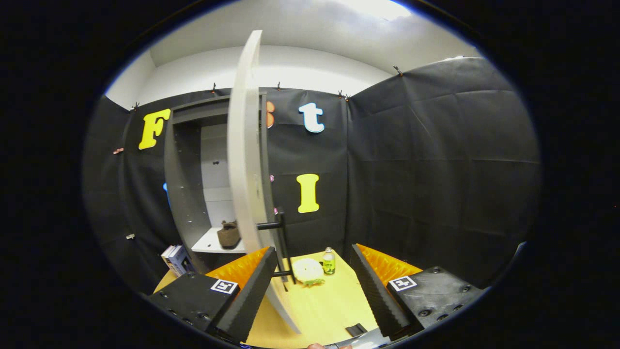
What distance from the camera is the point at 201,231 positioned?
56.4cm

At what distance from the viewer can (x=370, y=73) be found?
1.219 metres

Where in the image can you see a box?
(176, 259)

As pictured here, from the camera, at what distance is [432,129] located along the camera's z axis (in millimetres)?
560

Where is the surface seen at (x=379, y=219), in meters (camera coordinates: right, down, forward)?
(0.430, 0.288, 0.934)

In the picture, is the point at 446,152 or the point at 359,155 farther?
the point at 359,155

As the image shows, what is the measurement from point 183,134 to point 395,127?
1.060 metres

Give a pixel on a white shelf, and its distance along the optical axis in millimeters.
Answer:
[208, 242], 518 millimeters

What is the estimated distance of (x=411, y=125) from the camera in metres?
0.668

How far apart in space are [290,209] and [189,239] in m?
0.697

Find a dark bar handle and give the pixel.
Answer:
(285, 243)

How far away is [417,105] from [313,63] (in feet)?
3.387

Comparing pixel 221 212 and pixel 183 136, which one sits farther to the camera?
pixel 221 212

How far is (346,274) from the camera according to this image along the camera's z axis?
70.6 cm

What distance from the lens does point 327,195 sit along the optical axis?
112.1cm

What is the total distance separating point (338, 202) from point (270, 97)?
1.017 meters

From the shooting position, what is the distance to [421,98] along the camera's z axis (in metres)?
0.556

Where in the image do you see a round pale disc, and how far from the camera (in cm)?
(307,270), 67.7 cm

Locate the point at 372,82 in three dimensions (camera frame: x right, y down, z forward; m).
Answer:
(0.596, -1.143, 1.225)

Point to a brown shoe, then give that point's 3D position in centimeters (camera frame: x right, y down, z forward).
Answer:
(228, 235), at (-31.7, 23.5, 50.4)

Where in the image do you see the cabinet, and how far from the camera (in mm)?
(186, 194), 501 mm

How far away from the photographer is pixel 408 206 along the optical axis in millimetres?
742

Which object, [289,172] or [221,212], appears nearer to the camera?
[221,212]
